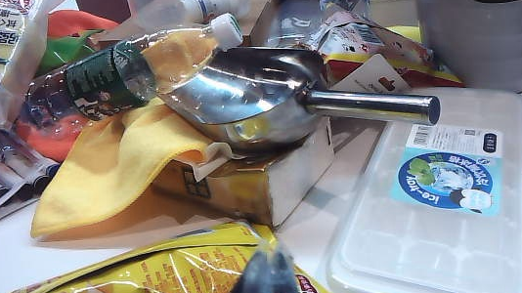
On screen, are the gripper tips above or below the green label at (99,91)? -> Below.
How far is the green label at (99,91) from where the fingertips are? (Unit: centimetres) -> 36.5 centimetres.
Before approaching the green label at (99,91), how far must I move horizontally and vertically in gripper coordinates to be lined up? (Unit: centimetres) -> 18.8 centimetres to the left, then 13.6 centimetres down.
